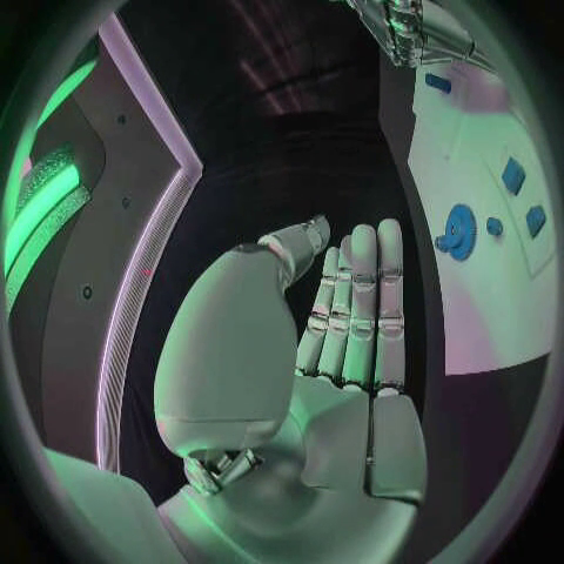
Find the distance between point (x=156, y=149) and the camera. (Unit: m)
1.17 meters

